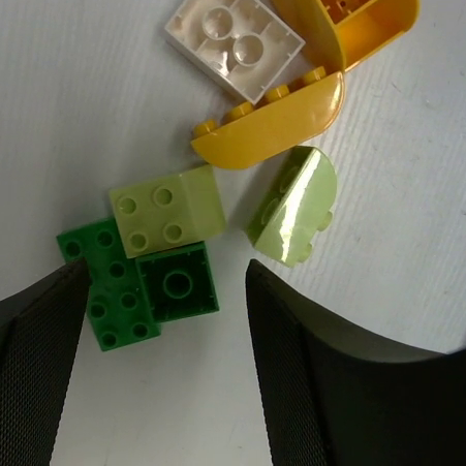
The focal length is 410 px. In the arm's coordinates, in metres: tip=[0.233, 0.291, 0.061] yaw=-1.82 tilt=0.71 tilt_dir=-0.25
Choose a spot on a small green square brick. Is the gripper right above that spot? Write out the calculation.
Small green square brick: at (172, 212)
Going straight down, the gripper lands at: (167, 251)
Offset right in the picture ≈ 0.002 m
Offset up in the picture ≈ 0.017 m
Picture right, in the arm's axes = (cos(yaw), sin(yaw)) = (cos(-1.82), sin(-1.82)) = (-0.247, -0.969)
Picture up, in the arm's axes = (-sin(yaw), cos(yaw)) = (0.969, -0.247)
Move = offset right * picture right + offset up * picture up = 0.002 * (-0.247, -0.969) + 0.017 * (0.969, -0.247) = (0.016, -0.006) m
Target = tip + move = (0.233, 0.291) + (0.016, -0.006) = (0.249, 0.285) m
Length of the move = sqrt(0.016^2 + (-0.006)^2) = 0.017 m
Lined up (within 0.02 m)? 0.017 < 0.02, so yes
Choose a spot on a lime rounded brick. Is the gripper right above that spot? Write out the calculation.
Lime rounded brick: at (292, 212)
Going straight down, the gripper lands at: (167, 251)
Offset right in the picture ≈ 0.051 m
Offset up in the picture ≈ 0.019 m
Picture right, in the arm's axes = (cos(yaw), sin(yaw)) = (cos(-1.82), sin(-1.82)) = (-0.247, -0.969)
Picture up, in the arm's axes = (-sin(yaw), cos(yaw)) = (0.969, -0.247)
Move = offset right * picture right + offset up * picture up = 0.051 * (-0.247, -0.969) + 0.019 * (0.969, -0.247) = (0.006, -0.054) m
Target = tip + move = (0.233, 0.291) + (0.006, -0.054) = (0.239, 0.237) m
Length of the move = sqrt(0.006^2 + (-0.054)^2) = 0.054 m
Lined up (within 0.02 m)? 0.054 >= 0.02, so no
